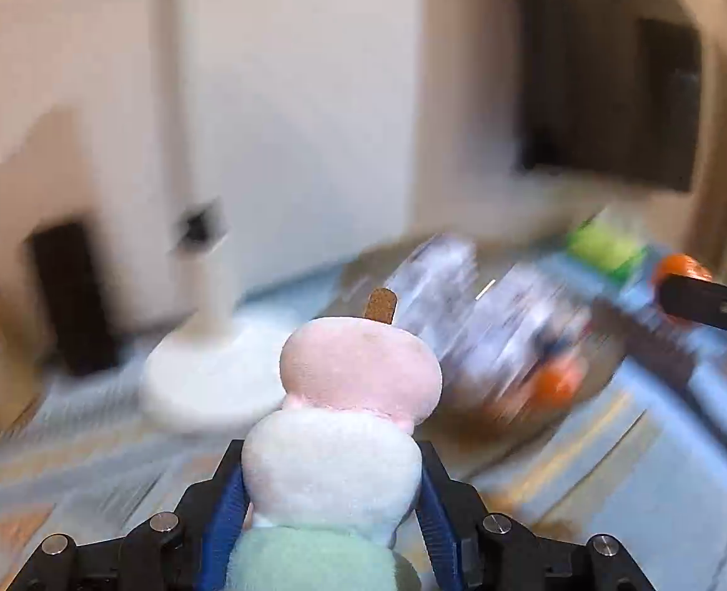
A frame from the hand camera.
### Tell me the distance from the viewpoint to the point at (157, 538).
2.3 inches

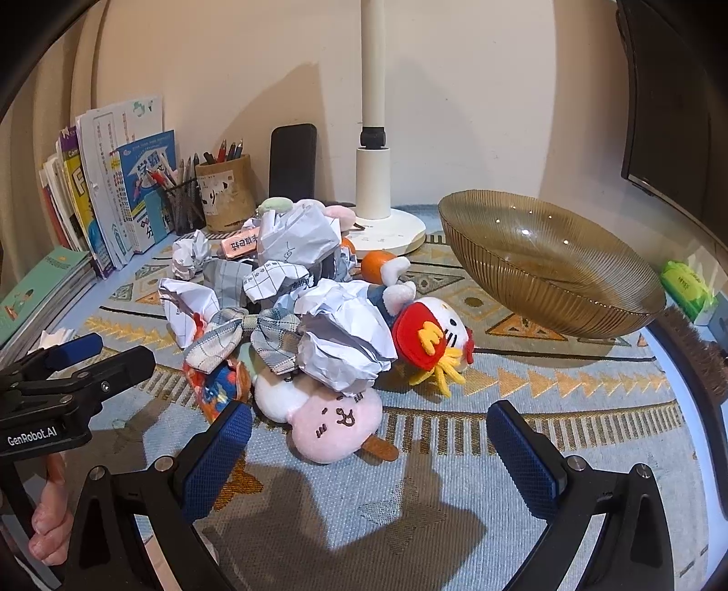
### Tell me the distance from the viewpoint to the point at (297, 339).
5.9 inches

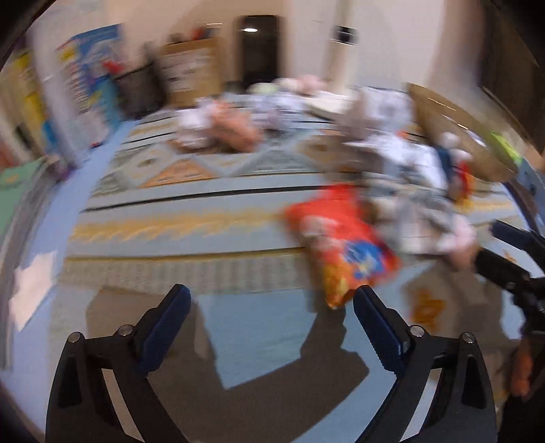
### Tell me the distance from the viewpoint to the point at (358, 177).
7.6 inches

